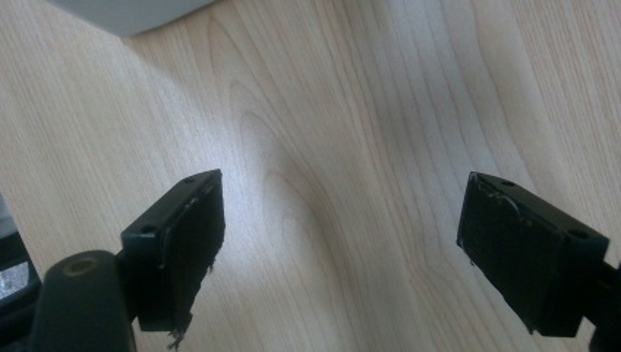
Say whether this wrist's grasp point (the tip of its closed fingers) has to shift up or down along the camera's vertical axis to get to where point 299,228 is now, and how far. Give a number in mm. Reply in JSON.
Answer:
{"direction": "down", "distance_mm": 19}

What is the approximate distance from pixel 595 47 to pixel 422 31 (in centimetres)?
7.8

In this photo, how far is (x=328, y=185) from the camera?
151mm

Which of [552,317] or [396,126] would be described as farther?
[396,126]

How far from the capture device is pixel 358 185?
5.94 inches

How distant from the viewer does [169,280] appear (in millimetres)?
65

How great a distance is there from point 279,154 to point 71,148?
0.100 m

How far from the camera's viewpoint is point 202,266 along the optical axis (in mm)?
83

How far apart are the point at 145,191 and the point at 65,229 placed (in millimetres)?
45

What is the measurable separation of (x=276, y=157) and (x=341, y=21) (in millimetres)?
69

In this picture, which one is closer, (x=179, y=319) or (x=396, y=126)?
(x=179, y=319)

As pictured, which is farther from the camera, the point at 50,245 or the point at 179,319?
the point at 50,245

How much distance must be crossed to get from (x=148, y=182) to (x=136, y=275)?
0.328 ft

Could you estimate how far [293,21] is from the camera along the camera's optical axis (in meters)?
0.145

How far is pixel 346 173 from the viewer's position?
0.150m

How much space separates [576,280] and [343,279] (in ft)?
0.335

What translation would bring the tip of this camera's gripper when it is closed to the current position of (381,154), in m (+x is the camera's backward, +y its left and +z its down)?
(-0.037, -0.025, -0.016)

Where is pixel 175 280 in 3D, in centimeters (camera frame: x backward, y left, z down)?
(-6.7, 2.9, 2.2)

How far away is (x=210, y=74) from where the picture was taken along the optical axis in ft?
0.484

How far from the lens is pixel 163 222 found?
0.066 meters

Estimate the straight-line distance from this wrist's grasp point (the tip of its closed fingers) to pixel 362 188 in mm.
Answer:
42

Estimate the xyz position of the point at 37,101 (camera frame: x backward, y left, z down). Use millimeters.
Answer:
(-150, 129, -35)

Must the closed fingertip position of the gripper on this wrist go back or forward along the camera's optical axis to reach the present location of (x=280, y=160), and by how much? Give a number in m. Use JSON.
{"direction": "forward", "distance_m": 0.038}

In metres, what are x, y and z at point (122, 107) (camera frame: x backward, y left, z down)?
(-0.150, 0.089, -0.032)

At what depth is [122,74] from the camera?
0.148 m
